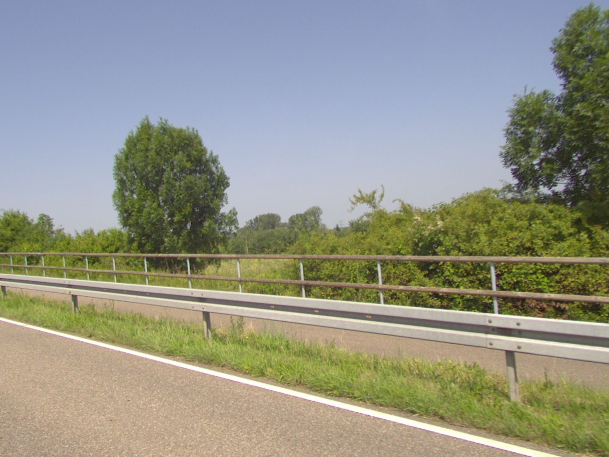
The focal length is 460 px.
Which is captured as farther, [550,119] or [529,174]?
[529,174]

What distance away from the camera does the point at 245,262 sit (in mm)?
11357

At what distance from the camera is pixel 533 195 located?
1017 cm

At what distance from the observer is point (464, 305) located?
29.8 feet

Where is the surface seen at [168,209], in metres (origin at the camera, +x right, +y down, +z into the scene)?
(-5.03, -0.67, 16.59)

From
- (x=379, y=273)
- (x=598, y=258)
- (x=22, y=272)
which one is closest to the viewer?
(x=598, y=258)

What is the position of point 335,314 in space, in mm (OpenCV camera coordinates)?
(615, 1756, 9853)

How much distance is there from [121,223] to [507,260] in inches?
549

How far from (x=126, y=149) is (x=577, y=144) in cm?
1422

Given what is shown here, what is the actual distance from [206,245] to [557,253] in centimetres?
1246

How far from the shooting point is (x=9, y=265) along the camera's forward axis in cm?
2343

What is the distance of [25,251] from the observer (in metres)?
22.3

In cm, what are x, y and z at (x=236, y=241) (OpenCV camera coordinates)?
(-290, 55, 1928)

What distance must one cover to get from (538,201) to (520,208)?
0.76m

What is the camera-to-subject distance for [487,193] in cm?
991

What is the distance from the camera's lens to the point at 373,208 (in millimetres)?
12525

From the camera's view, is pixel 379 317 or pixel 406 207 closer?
pixel 379 317

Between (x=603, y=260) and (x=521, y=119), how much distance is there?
3.06 m

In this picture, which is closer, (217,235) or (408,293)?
(408,293)

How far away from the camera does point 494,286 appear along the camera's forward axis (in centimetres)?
895

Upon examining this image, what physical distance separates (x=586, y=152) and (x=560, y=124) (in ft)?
2.51

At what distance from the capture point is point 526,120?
9467mm

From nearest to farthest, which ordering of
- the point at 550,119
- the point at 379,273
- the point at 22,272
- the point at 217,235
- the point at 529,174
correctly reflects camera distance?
the point at 550,119, the point at 529,174, the point at 379,273, the point at 217,235, the point at 22,272
